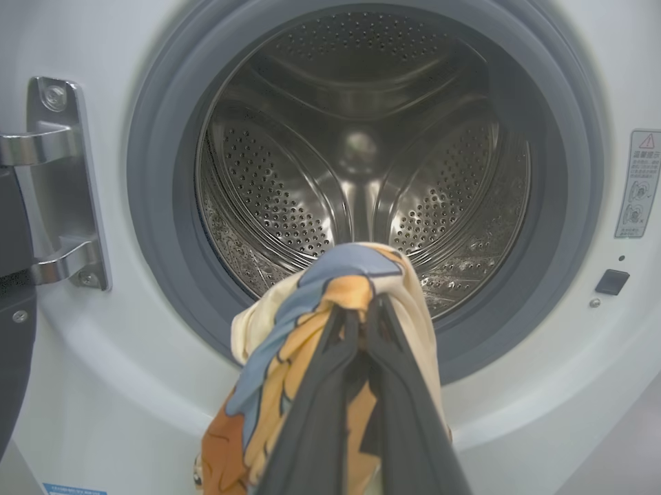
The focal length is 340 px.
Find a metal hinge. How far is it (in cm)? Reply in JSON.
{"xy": [49, 150], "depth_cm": 17.4}
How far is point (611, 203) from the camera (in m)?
0.25
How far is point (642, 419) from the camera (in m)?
0.73
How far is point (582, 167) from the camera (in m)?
0.23
